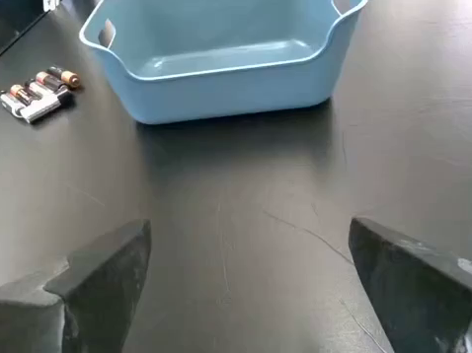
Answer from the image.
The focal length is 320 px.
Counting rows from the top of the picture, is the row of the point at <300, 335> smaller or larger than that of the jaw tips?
The row number is larger for the point at <300, 335>.
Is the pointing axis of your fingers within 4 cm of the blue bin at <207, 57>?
no
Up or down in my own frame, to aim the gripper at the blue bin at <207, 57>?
In the gripper's frame, pointing straight at the blue bin at <207, 57> requires the gripper to move up.
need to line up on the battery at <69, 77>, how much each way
The end effector points straight at the battery at <69, 77> after shifting 16.9 cm to the left and 3.8 cm up.
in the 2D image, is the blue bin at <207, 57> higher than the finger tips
Yes.
